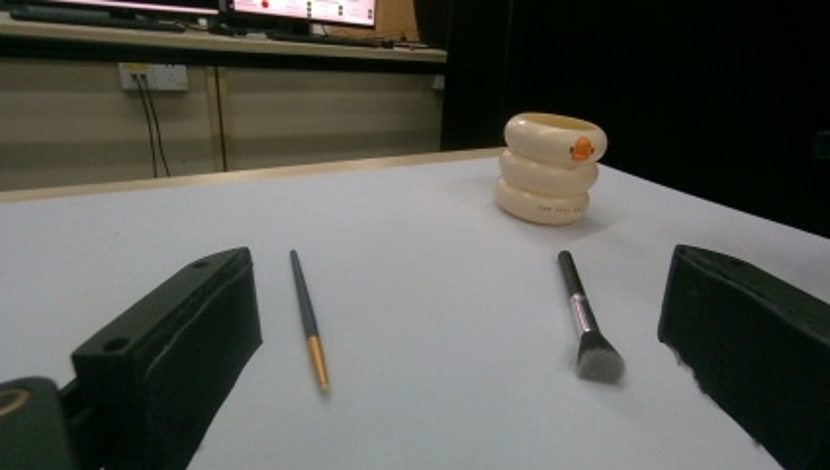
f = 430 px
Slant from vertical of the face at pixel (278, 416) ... 90°
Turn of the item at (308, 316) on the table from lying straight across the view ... 70°
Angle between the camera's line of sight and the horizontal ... 25°
